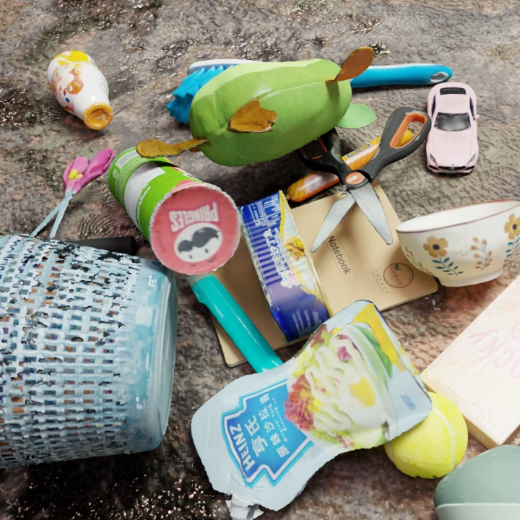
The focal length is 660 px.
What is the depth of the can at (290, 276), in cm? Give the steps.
Opposite edges: (257, 200), (307, 336)
Actual size across the view: about 13.2 cm
Size in pixels = sqrt((307 - 257)^2 + (336 - 200)^2) = 145 px
Depth = focal length * actual size / size in pixels = 660 * 13.2 / 145 = 60.1 cm
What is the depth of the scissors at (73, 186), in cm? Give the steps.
Opposite edges: (104, 149), (35, 235)
Actual size across the view: about 11.9 cm
Size in pixels = sqrt((104 - 35)^2 + (235 - 149)^2) = 110 px
Depth = focal length * actual size / size in pixels = 660 * 11.9 / 110 = 71.4 cm
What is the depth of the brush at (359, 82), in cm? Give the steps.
Opposite edges: (168, 111), (449, 67)
Actual size across the view: about 32.5 cm
Size in pixels = sqrt((449 - 168)^2 + (111 - 67)^2) = 284 px
Depth = focal length * actual size / size in pixels = 660 * 32.5 / 284 = 75.5 cm
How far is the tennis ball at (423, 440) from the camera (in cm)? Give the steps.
Opposite edges: (456, 406), (401, 471)
Actual size across the view: about 6.5 cm
Size in pixels = sqrt((456 - 401)^2 + (471 - 406)^2) = 85 px
Depth = focal length * actual size / size in pixels = 660 * 6.5 / 85 = 50.5 cm
